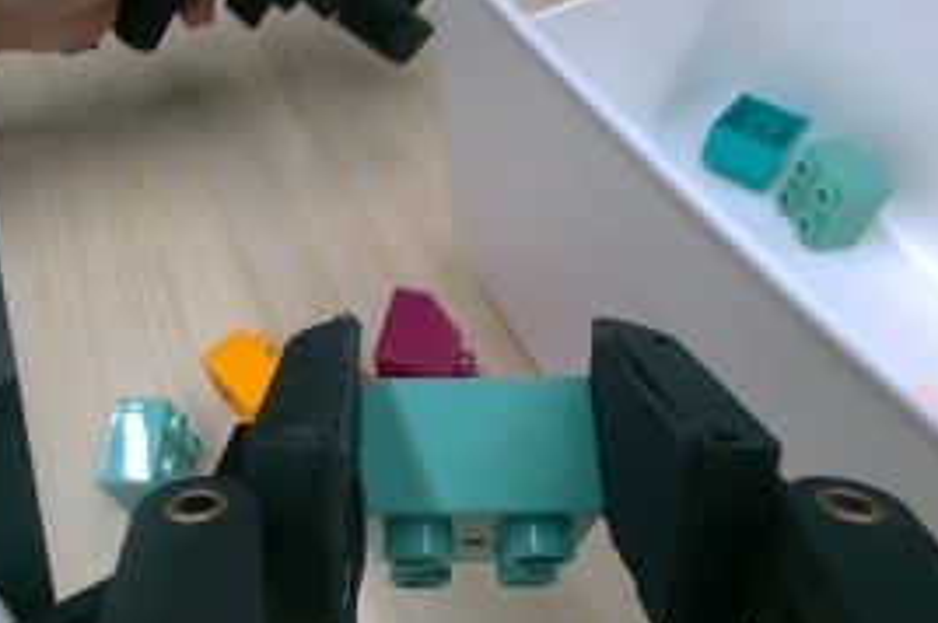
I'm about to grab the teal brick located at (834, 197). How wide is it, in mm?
36 mm, roughly.
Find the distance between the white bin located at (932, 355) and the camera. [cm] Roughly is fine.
Somewhere near 28 cm.
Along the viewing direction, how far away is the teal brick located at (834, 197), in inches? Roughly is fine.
I'd estimate 12 in.
